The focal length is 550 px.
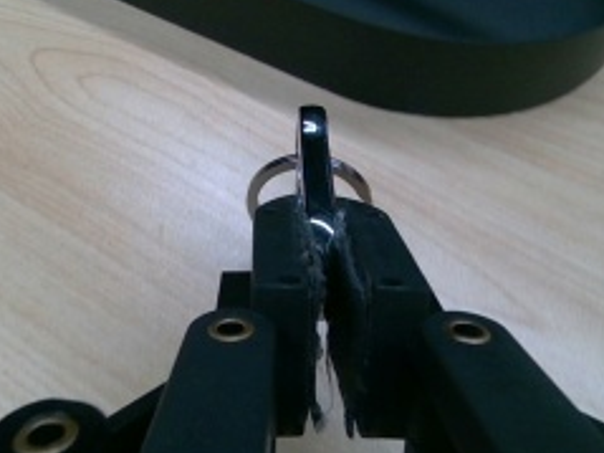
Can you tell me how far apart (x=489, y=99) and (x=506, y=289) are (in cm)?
6.0

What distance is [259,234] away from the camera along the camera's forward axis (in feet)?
0.309

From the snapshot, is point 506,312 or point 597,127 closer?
point 506,312

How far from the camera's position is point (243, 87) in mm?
176

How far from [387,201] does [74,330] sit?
8.9 cm

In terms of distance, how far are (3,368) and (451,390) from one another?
0.105 m

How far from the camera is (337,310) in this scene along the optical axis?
93mm

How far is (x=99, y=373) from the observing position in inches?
4.89

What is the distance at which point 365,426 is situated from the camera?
0.082 meters

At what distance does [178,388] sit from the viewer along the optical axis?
0.061m

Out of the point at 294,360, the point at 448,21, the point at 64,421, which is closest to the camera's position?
the point at 64,421

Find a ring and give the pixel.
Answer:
[314,170]

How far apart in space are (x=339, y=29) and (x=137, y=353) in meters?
0.103

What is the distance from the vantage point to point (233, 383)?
2.45 inches

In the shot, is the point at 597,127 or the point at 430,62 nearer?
the point at 430,62

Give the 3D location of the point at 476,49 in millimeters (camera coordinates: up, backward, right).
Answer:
(48, -150, 47)

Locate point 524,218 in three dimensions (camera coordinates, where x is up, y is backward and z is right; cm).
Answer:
(0.2, -15.6, 6.2)

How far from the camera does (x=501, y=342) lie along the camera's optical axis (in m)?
0.071
